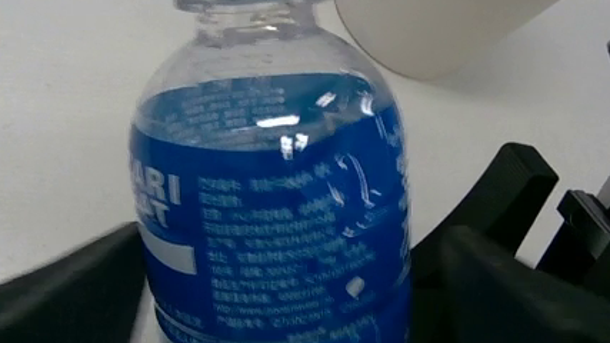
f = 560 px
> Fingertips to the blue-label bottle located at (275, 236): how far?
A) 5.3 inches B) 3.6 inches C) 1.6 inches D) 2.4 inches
C
